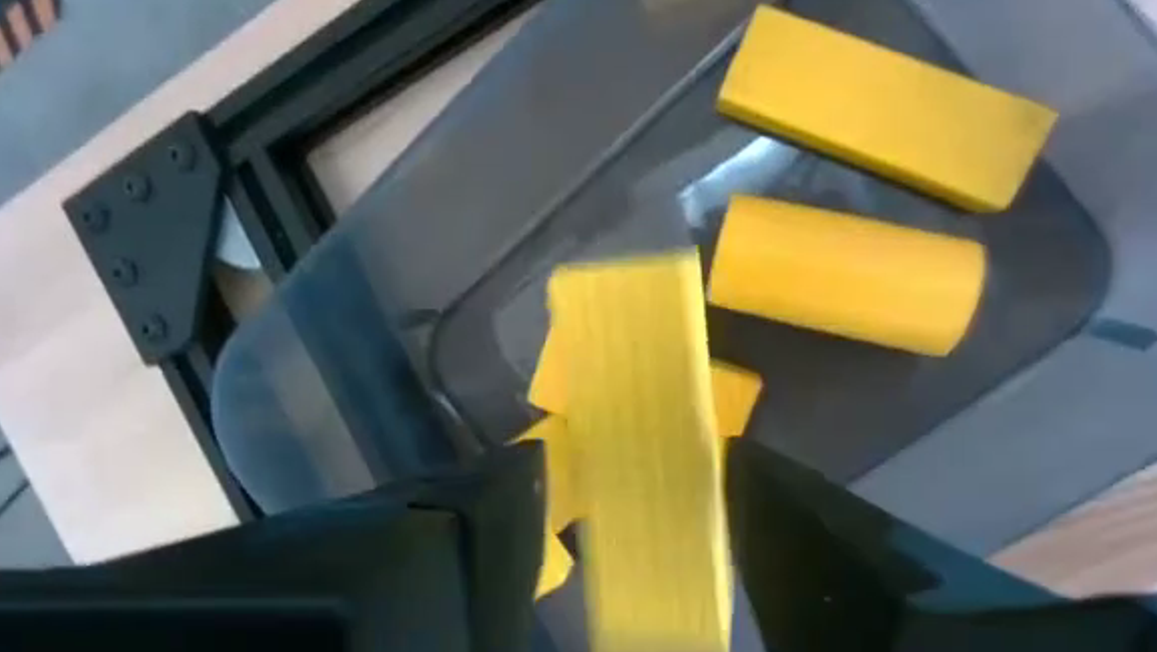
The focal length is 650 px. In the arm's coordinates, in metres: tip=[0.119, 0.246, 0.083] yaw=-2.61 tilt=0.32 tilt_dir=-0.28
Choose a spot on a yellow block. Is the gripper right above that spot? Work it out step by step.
Yellow block: at (823, 89)
Where the gripper would land: (642, 450)
Error right in the picture ≈ 0.037 m
Error up in the picture ≈ 0.079 m
Picture right, in the arm's axes = (cos(yaw), sin(yaw)) = (cos(-2.61), sin(-2.61)) = (-0.862, -0.507)
Picture up, in the arm's axes = (-sin(yaw), cos(yaw)) = (0.507, -0.862)
Move = error right × picture right + error up × picture up = 0.037 × (-0.862, -0.507) + 0.079 × (0.507, -0.862) = (0.008, -0.087) m
New position = tip + move = (0.119, 0.246) + (0.008, -0.087) = (0.127, 0.159) m
Distance to move = √(0.008² + (-0.087)²) = 0.087 m
Lined up (within 0.02 m)? 0.087 ≥ 0.02, so no
